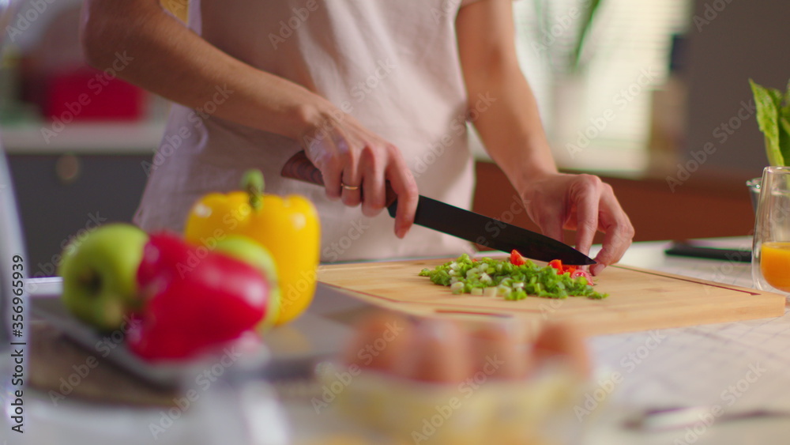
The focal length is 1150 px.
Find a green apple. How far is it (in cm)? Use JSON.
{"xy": [103, 274], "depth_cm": 72.9}
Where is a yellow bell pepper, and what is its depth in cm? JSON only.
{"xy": [268, 230], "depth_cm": 83.6}
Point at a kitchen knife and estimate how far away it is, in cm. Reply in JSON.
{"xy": [458, 222], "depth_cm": 107.0}
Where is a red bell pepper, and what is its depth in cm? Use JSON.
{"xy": [193, 299], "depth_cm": 70.8}
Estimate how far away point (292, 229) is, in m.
0.841
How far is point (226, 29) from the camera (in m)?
1.178
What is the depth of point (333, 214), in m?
1.208
